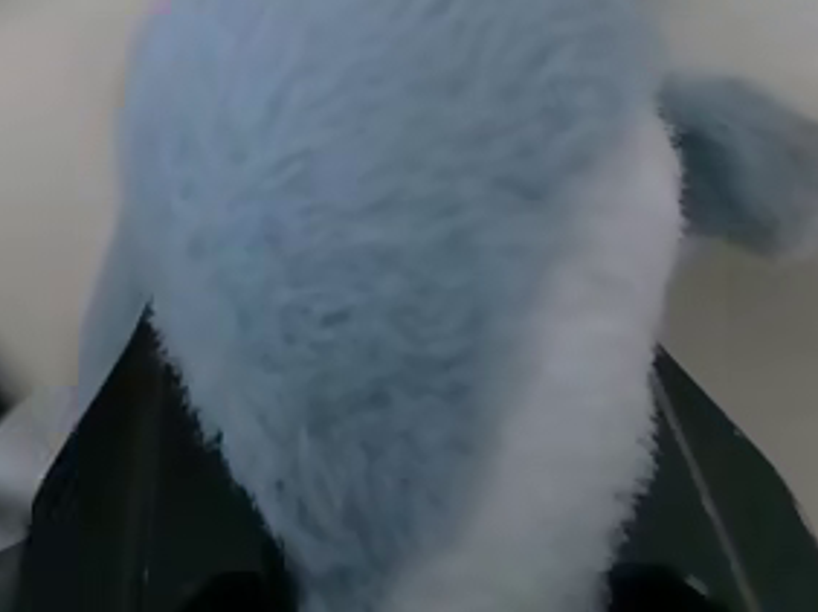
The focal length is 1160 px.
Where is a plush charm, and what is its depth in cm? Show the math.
Location: (407, 213)
Edge pixels: (123, 181), (651, 401)
Size in pixels = √((651 − 123)² + (401 − 181)²) = 572 px
True size ≈ 3.4 cm
Depth = focal length × true size ÷ size in pixels = 1160 × 3.4 ÷ 572 = 6.9 cm
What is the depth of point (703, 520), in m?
0.062
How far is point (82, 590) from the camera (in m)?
0.059
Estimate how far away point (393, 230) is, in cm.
6.3
